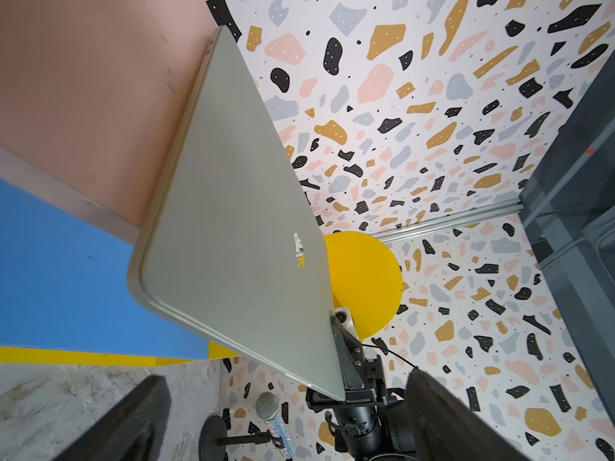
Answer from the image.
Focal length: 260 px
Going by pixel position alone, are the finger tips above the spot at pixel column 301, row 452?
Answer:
yes
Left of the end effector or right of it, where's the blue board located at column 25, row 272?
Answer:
left
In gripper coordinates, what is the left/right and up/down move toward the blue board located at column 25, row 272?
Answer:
0.274 m to the left and 0.063 m down
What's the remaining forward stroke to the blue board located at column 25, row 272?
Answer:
approximately 0.163 m
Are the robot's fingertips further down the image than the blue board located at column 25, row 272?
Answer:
yes
